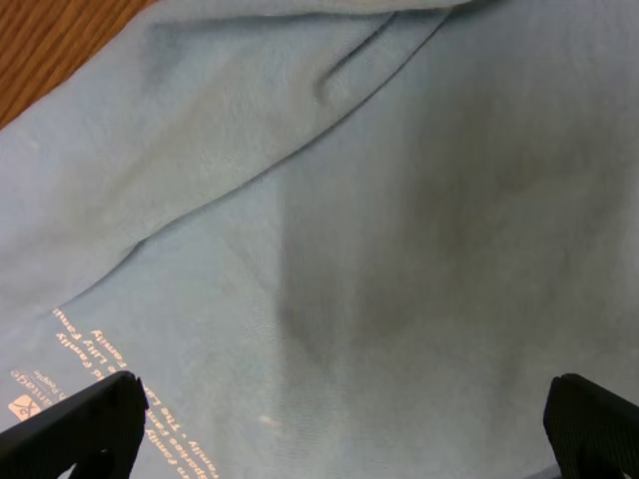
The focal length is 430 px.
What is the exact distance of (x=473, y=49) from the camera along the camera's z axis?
13.0cm

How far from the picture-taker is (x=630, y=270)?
133 mm

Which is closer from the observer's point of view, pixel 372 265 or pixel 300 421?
pixel 372 265

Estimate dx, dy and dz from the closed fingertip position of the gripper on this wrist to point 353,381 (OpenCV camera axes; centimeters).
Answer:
(0.8, 2.2, 7.8)

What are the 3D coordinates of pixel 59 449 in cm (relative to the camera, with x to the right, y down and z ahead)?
(-4.1, 3.3, 7.1)

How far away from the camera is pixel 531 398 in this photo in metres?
0.154

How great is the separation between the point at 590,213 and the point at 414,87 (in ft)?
0.228

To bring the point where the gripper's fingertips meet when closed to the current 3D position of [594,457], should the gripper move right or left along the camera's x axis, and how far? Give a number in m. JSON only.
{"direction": "right", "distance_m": 0.046}

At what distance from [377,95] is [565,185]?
0.067 metres

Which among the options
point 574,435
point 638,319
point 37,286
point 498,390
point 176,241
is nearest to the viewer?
point 574,435

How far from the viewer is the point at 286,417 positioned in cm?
18.7

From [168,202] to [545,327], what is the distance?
149 mm

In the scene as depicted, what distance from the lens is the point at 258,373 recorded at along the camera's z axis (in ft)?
0.605

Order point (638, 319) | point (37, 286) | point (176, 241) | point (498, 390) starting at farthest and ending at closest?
point (37, 286) > point (176, 241) > point (498, 390) > point (638, 319)

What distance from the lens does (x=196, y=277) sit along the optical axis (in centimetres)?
18.1

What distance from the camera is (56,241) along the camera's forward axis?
197mm

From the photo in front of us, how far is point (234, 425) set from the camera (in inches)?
7.70

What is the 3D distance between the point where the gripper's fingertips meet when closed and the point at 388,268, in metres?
0.069

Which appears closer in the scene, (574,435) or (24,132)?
(574,435)

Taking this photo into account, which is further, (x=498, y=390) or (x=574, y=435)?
(x=498, y=390)

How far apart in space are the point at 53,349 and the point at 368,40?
0.654 ft

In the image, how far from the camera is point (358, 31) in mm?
138

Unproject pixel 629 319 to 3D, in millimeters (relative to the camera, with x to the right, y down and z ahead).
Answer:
(104, 27, 138)

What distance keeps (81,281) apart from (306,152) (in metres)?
0.120

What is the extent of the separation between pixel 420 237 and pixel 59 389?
19.3 cm

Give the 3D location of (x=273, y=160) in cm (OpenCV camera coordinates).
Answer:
(-1.6, -2.9, 15.8)

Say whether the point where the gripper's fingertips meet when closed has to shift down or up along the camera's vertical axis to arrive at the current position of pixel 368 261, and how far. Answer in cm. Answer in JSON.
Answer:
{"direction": "up", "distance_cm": 2.6}
